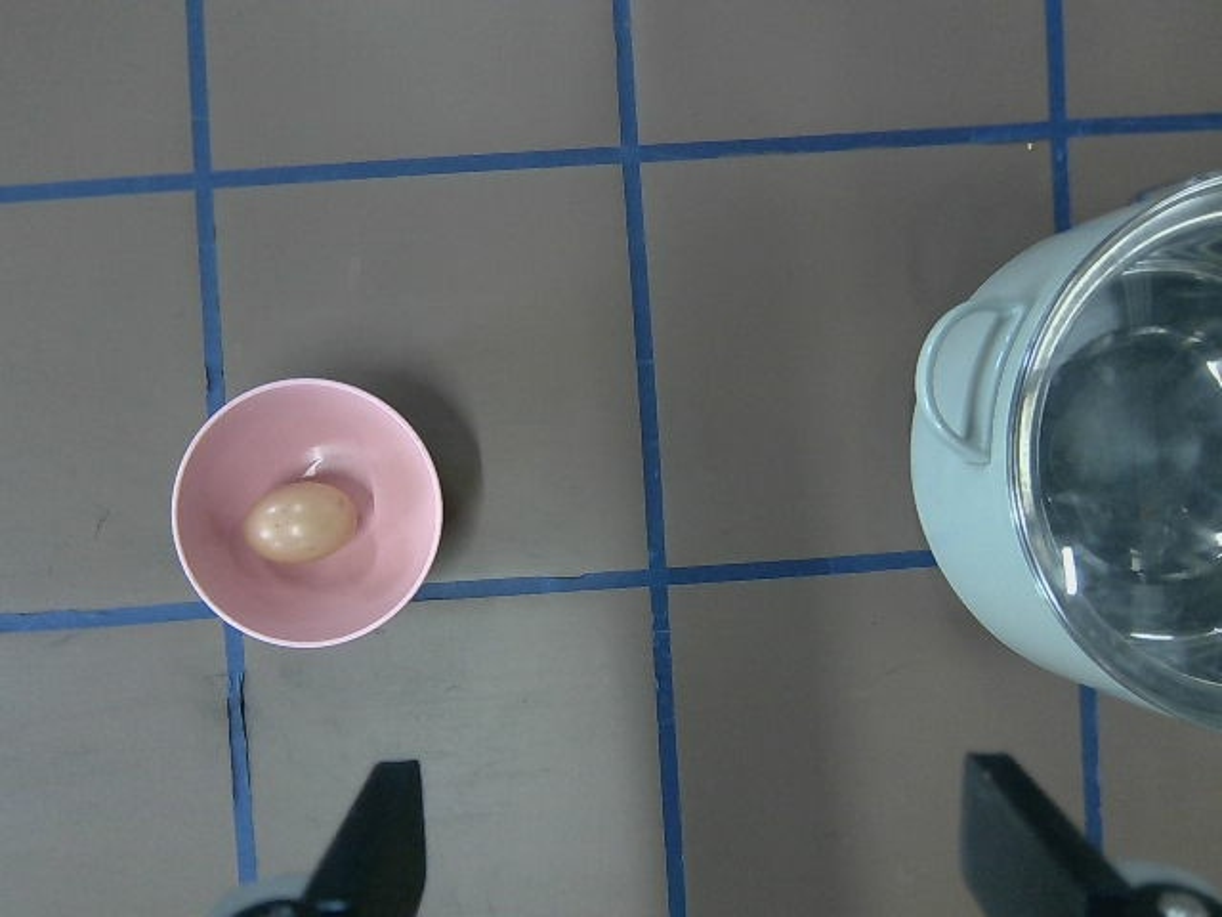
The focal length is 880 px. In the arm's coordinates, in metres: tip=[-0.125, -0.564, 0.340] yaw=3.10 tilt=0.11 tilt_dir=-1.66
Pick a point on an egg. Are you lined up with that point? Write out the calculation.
Egg: pixel (302, 520)
Where the gripper would land: (636, 567)
Offset right in the picture ≈ -0.177 m
Offset up in the picture ≈ 0.031 m
Picture right, in the arm's axes = (cos(yaw), sin(yaw)) = (cos(3.10), sin(3.10)) = (-0.999, 0.042)
Picture up, in the arm's axes = (-sin(yaw), cos(yaw)) = (-0.042, -0.999)
Move = offset right × picture right + offset up × picture up = -0.177 × (-0.999, 0.042) + 0.031 × (-0.042, -0.999) = (0.176, -0.038) m
Goal = tip + move = (-0.125, -0.564) + (0.176, -0.038) = (0.051, -0.602) m
Length of the move = √(0.176² + (-0.038)²) = 0.180 m
Lined up (within 0.02 m)? 0.180 ≥ 0.02, so no
